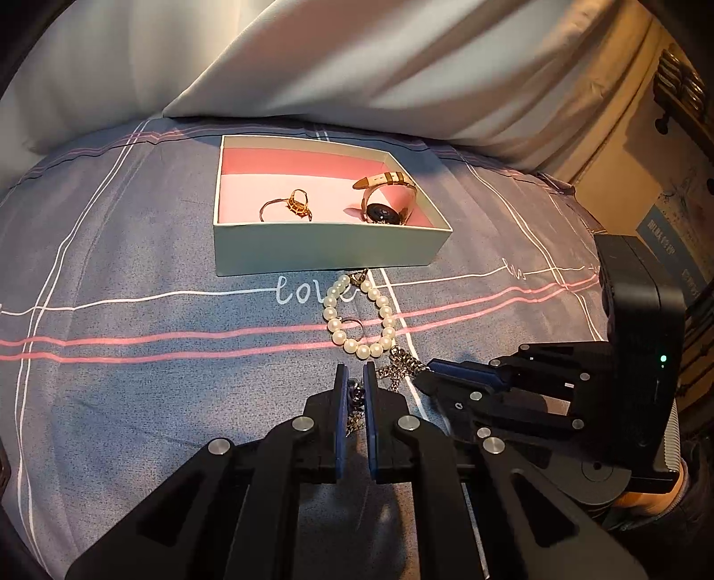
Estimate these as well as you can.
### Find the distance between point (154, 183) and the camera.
22.3 centimetres

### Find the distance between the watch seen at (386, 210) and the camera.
28.8 centimetres

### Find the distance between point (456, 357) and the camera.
21.0 centimetres

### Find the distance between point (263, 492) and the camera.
4.9 centimetres

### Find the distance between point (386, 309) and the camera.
21.3 centimetres

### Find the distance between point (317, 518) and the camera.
10.7 centimetres

